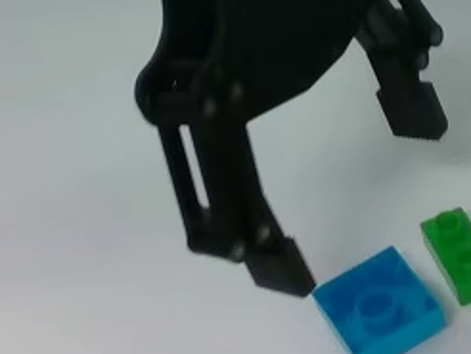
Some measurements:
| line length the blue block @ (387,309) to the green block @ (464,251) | 3 centimetres |
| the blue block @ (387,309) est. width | 3 centimetres |
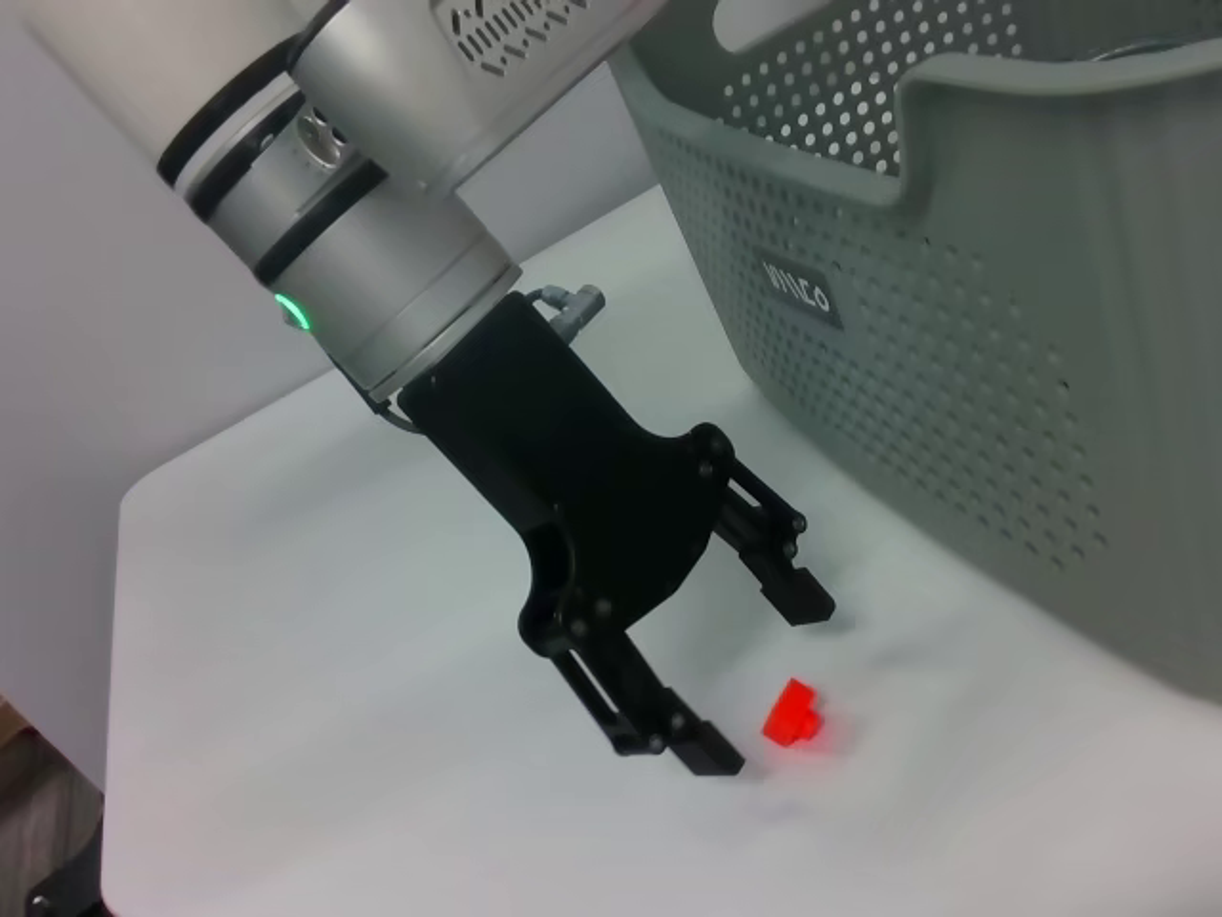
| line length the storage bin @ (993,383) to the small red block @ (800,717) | 13 centimetres |
